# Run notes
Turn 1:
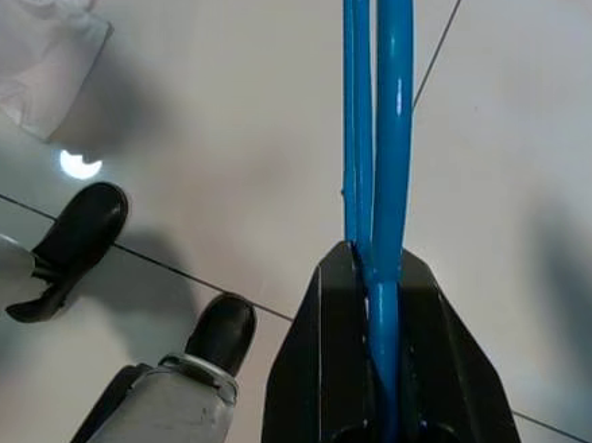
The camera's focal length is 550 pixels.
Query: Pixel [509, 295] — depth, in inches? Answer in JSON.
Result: {"estimate_in": 28.0}
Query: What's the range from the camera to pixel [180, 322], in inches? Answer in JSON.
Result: {"estimate_in": 27.0}
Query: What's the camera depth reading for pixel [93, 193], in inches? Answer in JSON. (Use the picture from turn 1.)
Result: {"estimate_in": 25.6}
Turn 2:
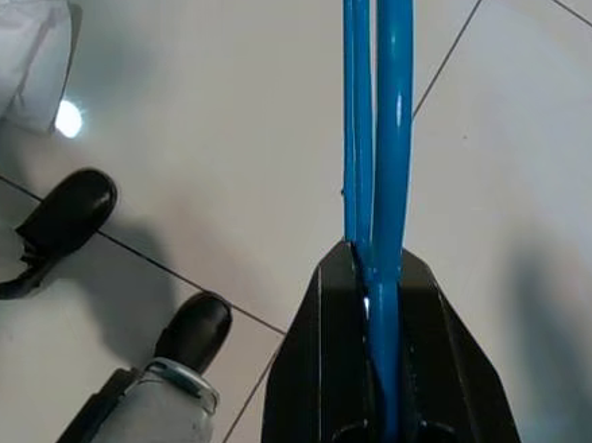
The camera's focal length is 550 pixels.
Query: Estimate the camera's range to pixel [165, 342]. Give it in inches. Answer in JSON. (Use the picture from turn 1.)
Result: {"estimate_in": 26.9}
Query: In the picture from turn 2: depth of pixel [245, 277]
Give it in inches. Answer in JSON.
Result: {"estimate_in": 27.3}
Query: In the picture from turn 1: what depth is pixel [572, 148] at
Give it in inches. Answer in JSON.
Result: {"estimate_in": 28.3}
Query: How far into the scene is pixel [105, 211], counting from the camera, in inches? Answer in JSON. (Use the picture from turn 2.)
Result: {"estimate_in": 26.2}
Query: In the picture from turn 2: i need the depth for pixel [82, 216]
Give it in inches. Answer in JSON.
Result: {"estimate_in": 25.7}
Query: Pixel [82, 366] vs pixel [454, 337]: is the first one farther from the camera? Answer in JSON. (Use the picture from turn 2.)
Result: {"estimate": true}
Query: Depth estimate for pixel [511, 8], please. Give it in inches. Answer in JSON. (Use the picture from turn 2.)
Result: {"estimate_in": 29.4}
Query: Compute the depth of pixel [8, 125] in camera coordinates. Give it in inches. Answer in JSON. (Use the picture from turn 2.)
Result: {"estimate_in": 25.7}
